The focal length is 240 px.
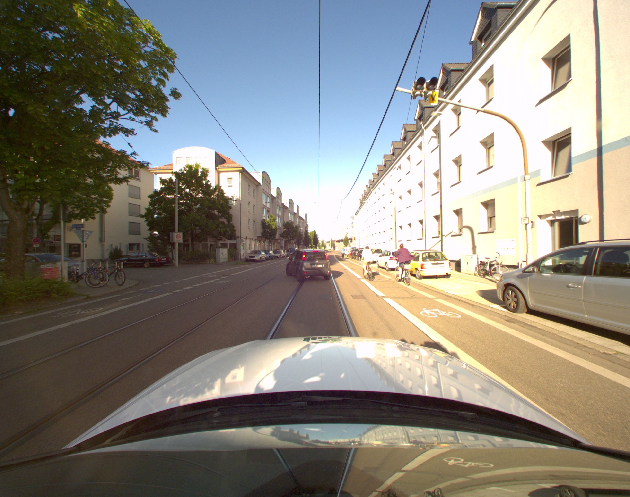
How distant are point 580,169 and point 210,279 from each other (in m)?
15.2

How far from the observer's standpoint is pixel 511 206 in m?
10.0

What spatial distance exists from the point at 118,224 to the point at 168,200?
47.1ft

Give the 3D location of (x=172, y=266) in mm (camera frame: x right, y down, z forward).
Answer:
(-14123, 1800, 22739)

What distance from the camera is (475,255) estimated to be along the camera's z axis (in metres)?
11.9

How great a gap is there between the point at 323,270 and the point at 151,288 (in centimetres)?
714

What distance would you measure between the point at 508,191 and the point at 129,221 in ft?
143

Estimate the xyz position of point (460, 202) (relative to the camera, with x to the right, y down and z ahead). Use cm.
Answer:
(816, -255, 1359)

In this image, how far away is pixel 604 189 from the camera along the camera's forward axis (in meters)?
6.69

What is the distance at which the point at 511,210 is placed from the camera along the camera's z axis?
9.98m

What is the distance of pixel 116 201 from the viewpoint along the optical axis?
3274 cm

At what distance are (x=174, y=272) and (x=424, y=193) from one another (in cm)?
1909

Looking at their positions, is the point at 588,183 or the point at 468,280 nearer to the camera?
the point at 588,183

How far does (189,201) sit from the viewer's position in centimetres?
2520

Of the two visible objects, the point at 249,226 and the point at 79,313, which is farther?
the point at 249,226

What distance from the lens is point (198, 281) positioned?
1156cm

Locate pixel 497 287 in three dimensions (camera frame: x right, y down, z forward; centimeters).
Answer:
(455, 103, 601)

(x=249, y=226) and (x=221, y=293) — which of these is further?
(x=249, y=226)

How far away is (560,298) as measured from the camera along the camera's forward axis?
4.49 m

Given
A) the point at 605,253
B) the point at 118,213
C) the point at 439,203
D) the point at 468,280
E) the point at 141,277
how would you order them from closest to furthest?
the point at 605,253 → the point at 468,280 → the point at 141,277 → the point at 439,203 → the point at 118,213

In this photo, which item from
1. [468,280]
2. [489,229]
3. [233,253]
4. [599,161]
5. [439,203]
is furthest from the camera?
[233,253]

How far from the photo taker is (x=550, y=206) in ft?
27.4

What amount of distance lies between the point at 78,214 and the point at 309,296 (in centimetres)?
3325
